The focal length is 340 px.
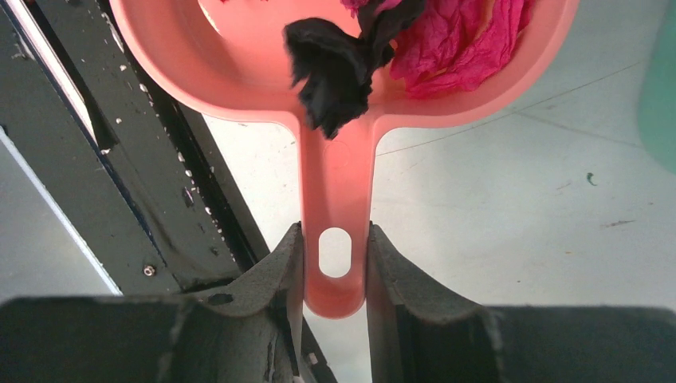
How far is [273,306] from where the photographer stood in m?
0.07

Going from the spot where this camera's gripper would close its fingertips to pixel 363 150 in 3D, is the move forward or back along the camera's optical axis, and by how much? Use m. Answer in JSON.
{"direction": "back", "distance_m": 0.028}

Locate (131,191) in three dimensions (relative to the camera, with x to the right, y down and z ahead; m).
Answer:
(-0.167, -0.001, 0.272)

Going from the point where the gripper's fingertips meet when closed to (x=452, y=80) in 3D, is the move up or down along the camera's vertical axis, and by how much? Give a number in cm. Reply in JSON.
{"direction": "up", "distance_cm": 5.6}

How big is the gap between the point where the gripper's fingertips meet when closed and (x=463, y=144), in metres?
0.14

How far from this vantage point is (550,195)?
0.25 meters

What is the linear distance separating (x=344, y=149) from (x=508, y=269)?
224mm

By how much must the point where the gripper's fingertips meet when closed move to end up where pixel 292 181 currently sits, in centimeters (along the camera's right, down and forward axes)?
(-3.6, -2.5, 11.4)

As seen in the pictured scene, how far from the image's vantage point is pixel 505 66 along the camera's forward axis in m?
0.12

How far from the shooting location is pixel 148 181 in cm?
26.7

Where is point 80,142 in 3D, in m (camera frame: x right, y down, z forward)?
(-0.195, -0.037, 0.255)

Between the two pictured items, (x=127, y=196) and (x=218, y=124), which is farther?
(x=127, y=196)

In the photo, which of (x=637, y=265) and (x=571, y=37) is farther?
(x=637, y=265)

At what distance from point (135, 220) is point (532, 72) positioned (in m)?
0.29

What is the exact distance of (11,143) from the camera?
10.24 inches

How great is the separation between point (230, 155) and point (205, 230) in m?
0.07

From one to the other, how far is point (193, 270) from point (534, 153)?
0.29 metres

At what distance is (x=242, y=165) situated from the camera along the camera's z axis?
0.856 feet

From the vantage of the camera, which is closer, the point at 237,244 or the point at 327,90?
the point at 327,90

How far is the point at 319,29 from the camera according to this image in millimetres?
90

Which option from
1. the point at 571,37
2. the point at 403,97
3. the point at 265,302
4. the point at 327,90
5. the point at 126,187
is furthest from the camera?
the point at 126,187

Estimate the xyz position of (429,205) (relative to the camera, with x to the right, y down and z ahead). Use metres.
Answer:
(0.068, 0.011, 0.264)

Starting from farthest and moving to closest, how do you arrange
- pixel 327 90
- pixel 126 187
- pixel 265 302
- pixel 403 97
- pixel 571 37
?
pixel 126 187 → pixel 571 37 → pixel 403 97 → pixel 327 90 → pixel 265 302

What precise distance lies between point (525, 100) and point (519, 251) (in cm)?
12.0

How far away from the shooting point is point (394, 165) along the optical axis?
253 mm

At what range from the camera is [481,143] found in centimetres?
24.2

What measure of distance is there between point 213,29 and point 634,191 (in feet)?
0.97
